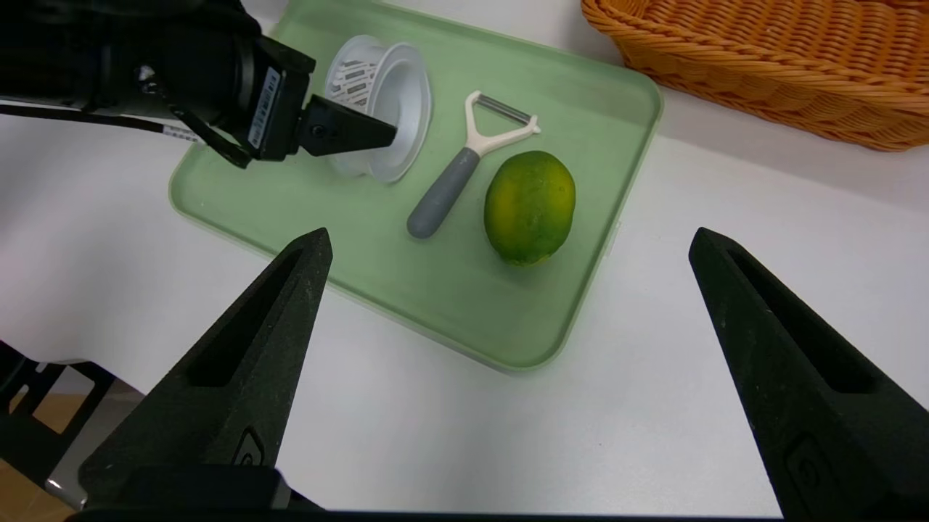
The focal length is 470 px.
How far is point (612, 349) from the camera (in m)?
0.337
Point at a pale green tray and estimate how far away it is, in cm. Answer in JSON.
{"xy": [495, 309], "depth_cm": 35.7}
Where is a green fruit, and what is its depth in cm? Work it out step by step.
Position in the image: (530, 193)
Edge pixels: (523, 266), (536, 152)
Apparent size = sqrt((536 - 523)^2 + (266 - 152)^2) = 115 px
Real size: about 8.0 cm
Depth = focal length * real size / apparent size = 470 * 8.0 / 115 = 32.7 cm
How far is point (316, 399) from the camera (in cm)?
35.7
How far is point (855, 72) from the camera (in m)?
0.284
